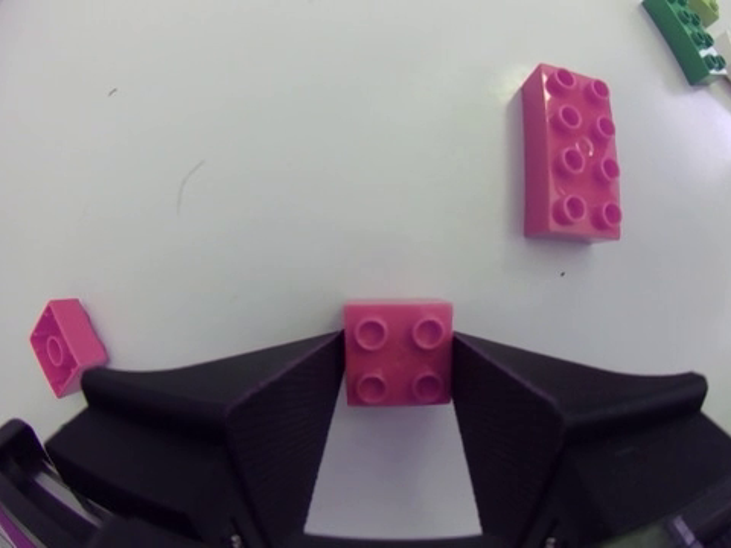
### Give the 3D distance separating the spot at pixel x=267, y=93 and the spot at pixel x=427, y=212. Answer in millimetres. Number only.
76

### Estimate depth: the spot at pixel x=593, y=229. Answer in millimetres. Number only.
94

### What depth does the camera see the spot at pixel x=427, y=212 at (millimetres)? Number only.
115

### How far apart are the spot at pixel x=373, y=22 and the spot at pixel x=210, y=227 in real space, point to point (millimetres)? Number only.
104

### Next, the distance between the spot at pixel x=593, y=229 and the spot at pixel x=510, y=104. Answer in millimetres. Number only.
58

